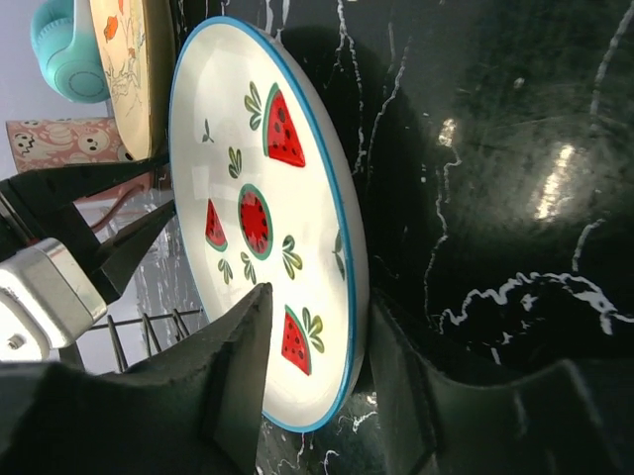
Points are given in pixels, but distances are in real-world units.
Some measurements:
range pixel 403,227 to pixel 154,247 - 441 mm
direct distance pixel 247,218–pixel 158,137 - 125 mm
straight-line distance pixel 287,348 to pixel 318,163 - 104 mm
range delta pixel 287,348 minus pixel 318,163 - 54 mm
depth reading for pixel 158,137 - 290 mm
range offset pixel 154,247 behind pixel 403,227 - 368 mm
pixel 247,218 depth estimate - 220 mm
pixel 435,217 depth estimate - 120 mm
